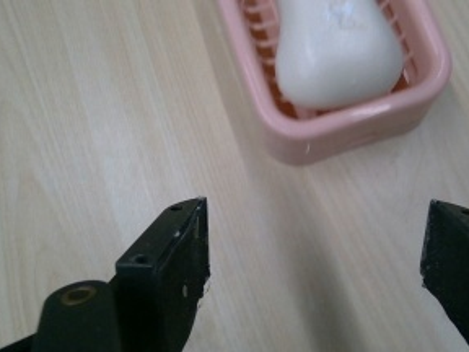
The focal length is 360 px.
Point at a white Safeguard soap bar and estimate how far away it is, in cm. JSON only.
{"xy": [341, 56], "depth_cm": 13.3}
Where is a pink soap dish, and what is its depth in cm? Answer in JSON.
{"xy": [308, 134], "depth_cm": 14.2}
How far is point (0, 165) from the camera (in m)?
0.177
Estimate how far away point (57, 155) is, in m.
0.177
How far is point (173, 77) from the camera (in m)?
0.184
